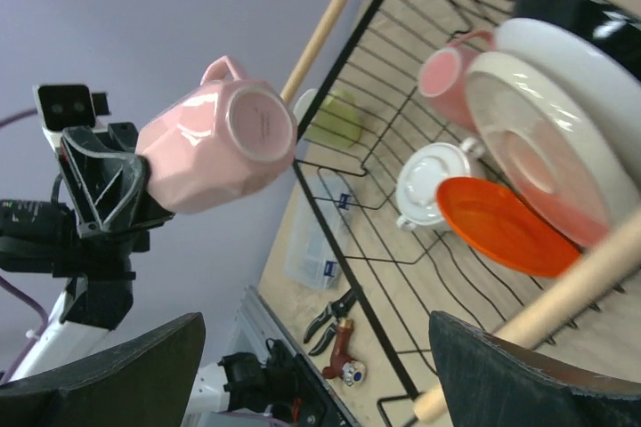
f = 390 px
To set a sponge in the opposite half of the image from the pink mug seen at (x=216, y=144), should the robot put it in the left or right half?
right
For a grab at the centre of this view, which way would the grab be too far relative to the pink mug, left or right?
right
